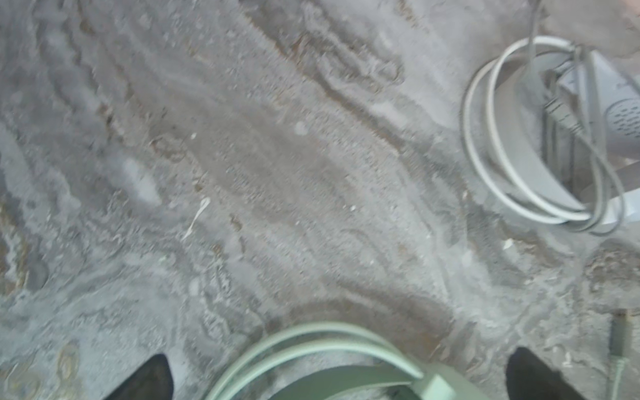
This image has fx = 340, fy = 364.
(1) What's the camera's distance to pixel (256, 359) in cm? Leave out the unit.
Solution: 23.2
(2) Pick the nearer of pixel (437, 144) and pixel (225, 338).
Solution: pixel (225, 338)
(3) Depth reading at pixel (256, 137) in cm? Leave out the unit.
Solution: 25.1
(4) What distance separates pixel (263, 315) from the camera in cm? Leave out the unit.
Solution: 24.0
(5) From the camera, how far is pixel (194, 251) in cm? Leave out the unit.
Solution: 23.1
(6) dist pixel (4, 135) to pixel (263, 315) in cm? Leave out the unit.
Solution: 18.3
